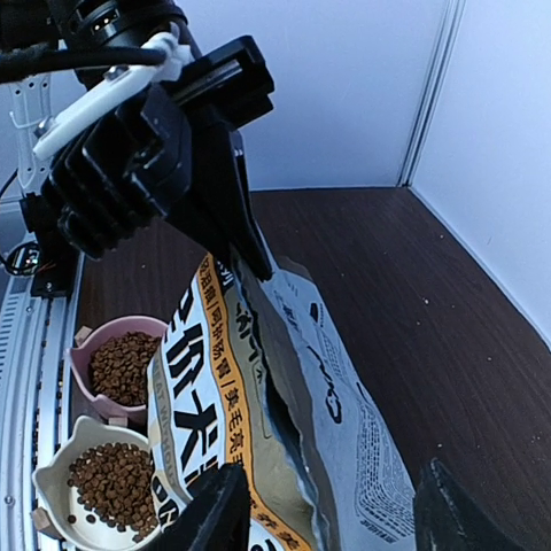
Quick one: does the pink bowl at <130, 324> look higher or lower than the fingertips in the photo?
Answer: Higher
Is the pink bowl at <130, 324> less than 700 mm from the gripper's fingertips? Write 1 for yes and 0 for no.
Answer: 1
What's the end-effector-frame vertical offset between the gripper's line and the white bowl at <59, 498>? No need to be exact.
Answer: 210 mm down
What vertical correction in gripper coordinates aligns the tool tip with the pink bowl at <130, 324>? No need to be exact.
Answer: 133 mm down
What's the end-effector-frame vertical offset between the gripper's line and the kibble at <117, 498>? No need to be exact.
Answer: 207 mm down
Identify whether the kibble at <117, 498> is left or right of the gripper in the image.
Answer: Left
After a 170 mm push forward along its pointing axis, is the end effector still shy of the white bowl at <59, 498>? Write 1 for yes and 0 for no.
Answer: 0
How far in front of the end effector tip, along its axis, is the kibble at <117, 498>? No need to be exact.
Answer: 106 mm
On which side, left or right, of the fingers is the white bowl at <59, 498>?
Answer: Left
